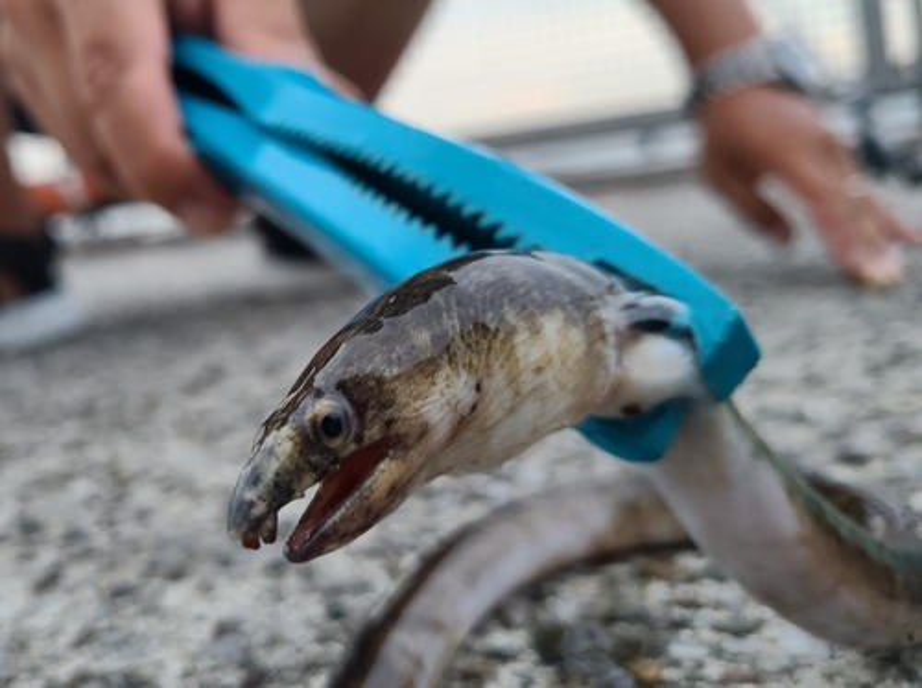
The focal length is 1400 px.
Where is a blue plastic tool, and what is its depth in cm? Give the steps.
Position in the image: (423, 209)
Opposite edges: (174, 71), (749, 369)
Apparent size = sqrt((749 - 174)^2 + (369 - 71)^2) = 648 px
Real size ≈ 15.1 cm
Distance from the camera = focal length * real size / apparent size = 1400 * 15.1 / 648 = 32.6 cm
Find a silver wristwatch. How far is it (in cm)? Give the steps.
Position in the image: (756, 71)
Opposite edges: (694, 80), (817, 61)
Apparent size = sqrt((817 - 694)^2 + (80 - 61)^2) = 124 px
Real size ≈ 5.2 cm
Distance from the camera = focal length * real size / apparent size = 1400 * 5.2 / 124 = 58.7 cm
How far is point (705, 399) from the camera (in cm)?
25.5
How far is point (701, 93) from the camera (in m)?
0.60
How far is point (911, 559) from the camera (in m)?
0.27
